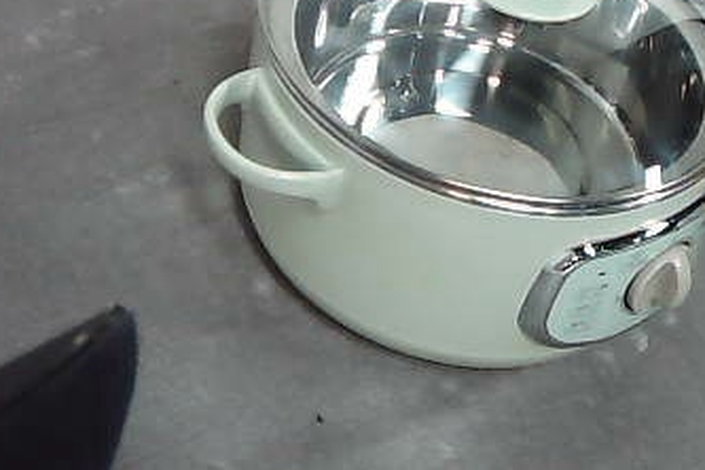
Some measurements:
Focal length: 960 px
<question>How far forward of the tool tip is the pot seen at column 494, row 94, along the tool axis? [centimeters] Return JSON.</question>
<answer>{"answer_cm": 43.5}</answer>
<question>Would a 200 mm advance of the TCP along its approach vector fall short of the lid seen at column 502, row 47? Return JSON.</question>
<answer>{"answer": true}</answer>
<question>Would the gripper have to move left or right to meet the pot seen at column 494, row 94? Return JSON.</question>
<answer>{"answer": "right"}</answer>
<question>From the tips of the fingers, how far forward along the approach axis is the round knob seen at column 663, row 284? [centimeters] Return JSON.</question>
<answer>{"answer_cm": 26.7}</answer>
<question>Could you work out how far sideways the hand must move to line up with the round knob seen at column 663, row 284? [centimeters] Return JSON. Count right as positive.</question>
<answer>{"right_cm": 9.2}</answer>
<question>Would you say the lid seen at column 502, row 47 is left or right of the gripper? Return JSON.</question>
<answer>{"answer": "right"}</answer>
